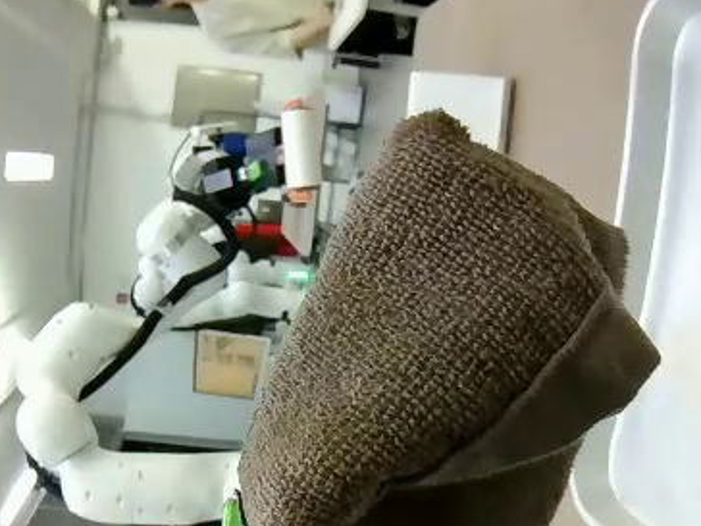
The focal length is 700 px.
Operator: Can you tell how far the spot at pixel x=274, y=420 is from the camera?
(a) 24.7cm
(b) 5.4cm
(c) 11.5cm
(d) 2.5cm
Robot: c
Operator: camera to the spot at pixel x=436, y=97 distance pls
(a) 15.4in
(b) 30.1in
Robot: b
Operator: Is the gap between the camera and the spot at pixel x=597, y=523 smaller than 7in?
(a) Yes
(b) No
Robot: b
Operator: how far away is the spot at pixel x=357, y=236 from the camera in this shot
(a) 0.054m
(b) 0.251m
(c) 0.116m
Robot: c
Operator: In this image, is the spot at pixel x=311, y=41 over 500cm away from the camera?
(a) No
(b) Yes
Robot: a
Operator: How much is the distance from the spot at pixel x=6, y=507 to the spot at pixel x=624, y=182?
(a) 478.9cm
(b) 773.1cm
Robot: a
